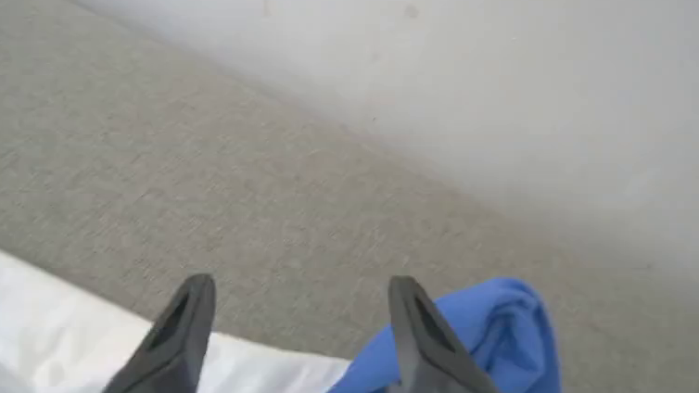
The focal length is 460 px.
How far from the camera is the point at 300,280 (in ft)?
0.813

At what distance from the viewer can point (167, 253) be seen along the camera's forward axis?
0.786 feet

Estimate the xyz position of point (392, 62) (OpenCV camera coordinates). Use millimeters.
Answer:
(33, -109, 388)

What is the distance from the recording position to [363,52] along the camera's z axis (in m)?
0.393

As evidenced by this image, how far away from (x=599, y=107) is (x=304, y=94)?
251 mm

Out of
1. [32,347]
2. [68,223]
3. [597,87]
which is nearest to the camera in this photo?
[32,347]

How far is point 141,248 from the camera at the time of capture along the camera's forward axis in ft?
0.779

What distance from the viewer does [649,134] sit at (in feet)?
1.097

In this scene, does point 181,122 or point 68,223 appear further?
point 181,122

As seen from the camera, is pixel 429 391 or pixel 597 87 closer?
pixel 429 391

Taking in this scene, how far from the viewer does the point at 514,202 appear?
43.3cm

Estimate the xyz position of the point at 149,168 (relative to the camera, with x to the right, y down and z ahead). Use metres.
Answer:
(-0.123, -0.018, 0.273)

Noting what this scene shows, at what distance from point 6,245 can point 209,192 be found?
111mm

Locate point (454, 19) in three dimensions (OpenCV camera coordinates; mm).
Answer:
(72, -123, 339)

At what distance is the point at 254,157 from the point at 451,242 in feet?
0.445

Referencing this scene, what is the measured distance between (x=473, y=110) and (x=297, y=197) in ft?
0.592

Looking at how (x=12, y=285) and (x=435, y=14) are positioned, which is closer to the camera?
(x=12, y=285)

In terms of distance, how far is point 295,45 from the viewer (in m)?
0.421

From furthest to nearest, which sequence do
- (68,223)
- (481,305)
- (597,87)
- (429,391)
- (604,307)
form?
(597,87)
(604,307)
(68,223)
(481,305)
(429,391)

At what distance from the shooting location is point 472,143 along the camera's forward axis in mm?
409

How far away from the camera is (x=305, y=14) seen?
392mm

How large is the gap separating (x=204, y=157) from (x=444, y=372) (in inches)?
9.46

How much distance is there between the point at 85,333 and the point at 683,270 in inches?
17.63
